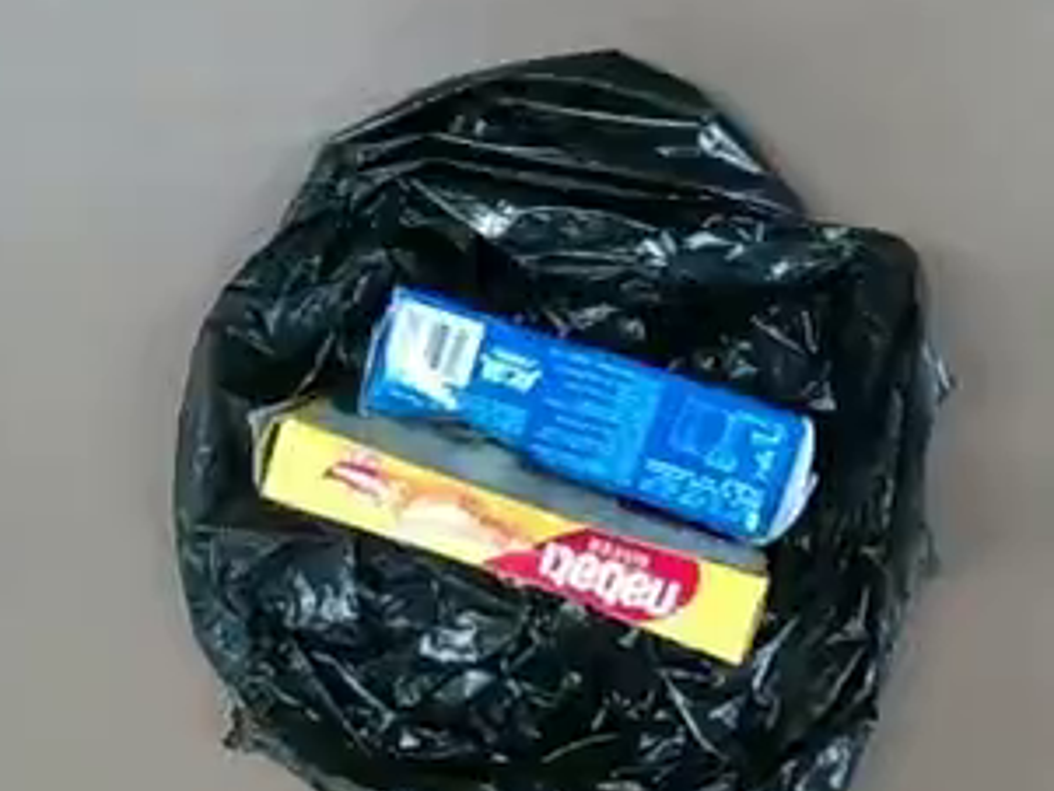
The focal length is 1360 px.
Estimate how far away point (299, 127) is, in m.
0.583
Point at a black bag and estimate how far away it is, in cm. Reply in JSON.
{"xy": [565, 771], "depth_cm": 62.4}
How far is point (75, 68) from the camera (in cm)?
57.8
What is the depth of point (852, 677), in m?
0.593
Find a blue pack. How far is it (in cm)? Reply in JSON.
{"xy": [716, 456], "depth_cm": 55.3}
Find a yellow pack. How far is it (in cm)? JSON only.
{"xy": [372, 474], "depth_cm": 51.9}
